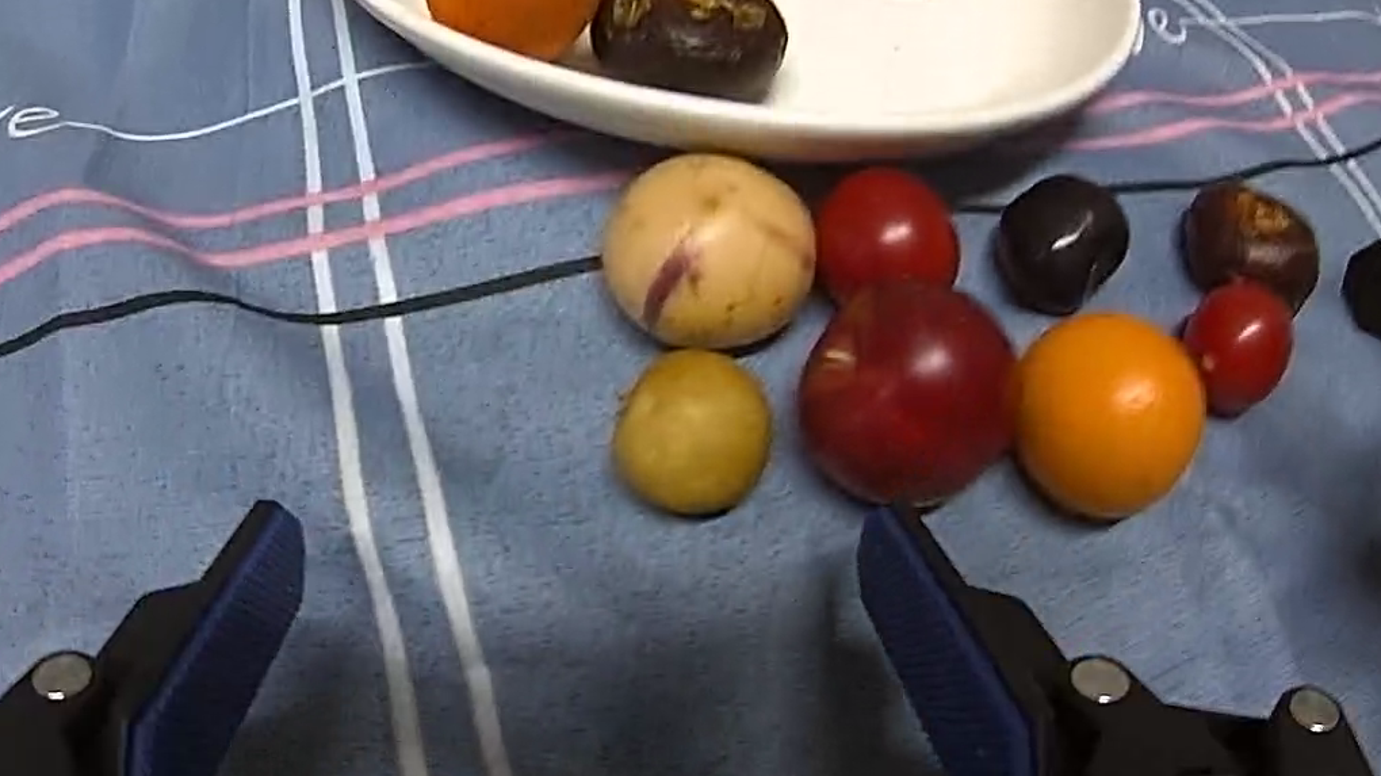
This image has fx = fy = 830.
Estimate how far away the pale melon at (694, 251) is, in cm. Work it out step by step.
Real size ~ 4.1 cm
Endpoints: (601, 251), (815, 251)
Size in pixels = 815 - 601 = 214 px
Distance = focal length * real size / size in pixels = 830 * 4.1 / 214 = 15.9 cm
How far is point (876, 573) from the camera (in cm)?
10.6
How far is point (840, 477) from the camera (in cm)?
13.2
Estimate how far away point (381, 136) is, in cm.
19.8
